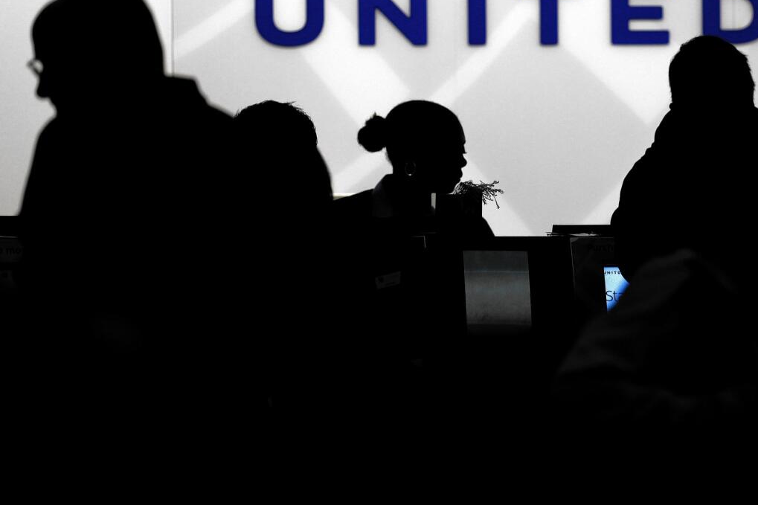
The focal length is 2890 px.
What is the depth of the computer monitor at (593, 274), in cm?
1000.2
